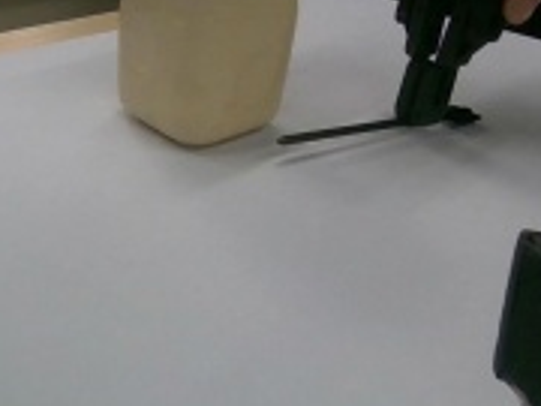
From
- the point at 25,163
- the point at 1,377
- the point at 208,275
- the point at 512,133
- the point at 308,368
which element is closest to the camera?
the point at 1,377

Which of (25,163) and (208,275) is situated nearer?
(208,275)

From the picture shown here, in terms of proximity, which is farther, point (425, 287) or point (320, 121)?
point (320, 121)

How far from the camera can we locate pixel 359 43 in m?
0.59

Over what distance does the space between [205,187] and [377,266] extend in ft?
0.31

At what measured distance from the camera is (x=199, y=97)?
14.12 inches

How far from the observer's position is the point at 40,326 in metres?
0.24

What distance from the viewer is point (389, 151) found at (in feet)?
1.37

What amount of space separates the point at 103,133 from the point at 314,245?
0.15 meters

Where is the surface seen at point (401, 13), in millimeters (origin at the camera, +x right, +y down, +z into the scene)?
(78, -118, 434)

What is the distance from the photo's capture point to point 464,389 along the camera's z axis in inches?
10.01

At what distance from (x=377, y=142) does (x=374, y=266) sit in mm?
131

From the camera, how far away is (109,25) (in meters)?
0.62

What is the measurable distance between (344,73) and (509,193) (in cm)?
17.8

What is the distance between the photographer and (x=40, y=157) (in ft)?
1.14

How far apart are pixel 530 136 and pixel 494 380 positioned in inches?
9.61

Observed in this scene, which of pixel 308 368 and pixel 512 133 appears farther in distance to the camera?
pixel 512 133

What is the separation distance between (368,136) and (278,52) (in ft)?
0.28

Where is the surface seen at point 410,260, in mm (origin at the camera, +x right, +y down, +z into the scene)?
(62, 27, 320)

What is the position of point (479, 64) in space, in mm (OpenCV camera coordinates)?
(164, -112, 579)

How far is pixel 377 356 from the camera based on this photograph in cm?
26.0

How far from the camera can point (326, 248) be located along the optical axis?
31.8cm

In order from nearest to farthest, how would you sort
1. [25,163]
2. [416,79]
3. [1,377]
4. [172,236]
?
[1,377] < [172,236] < [25,163] < [416,79]
